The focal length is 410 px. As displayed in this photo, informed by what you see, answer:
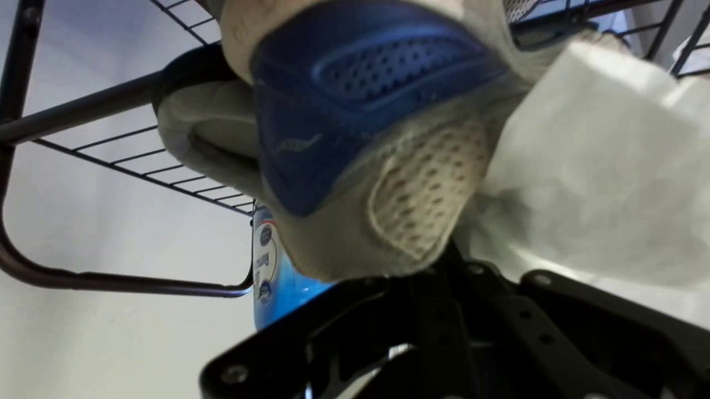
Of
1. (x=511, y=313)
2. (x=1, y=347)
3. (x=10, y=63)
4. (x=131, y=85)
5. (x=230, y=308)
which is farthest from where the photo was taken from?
(x=230, y=308)

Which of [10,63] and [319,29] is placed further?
[10,63]

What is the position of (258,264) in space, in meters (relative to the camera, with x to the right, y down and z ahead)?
(-0.088, 0.055, 0.361)

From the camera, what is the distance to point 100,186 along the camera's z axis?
699 millimetres

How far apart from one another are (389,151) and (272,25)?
0.055 meters

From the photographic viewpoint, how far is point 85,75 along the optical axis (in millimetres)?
692

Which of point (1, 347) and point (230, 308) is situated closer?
point (1, 347)

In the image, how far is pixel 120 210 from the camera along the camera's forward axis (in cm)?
72.6

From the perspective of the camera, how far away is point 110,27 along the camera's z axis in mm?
723

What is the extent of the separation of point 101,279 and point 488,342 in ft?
1.241

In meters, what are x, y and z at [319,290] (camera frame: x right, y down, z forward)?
(-0.033, 0.075, 0.347)

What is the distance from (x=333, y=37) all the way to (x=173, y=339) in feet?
2.891

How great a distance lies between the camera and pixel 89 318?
0.709 metres

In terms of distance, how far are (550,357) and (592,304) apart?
1.41 inches

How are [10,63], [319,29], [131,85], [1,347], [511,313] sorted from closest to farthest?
[511,313], [319,29], [131,85], [10,63], [1,347]

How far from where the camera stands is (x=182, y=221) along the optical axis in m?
0.846

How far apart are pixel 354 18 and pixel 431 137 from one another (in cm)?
4.0

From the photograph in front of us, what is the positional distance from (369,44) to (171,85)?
0.331ft

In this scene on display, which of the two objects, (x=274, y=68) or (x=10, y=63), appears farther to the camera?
(x=10, y=63)

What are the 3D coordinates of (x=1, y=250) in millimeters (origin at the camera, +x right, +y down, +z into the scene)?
(-261, 35, 299)

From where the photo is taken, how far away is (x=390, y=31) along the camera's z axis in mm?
114

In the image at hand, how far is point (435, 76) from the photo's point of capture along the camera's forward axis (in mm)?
116

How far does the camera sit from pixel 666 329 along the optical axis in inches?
3.85
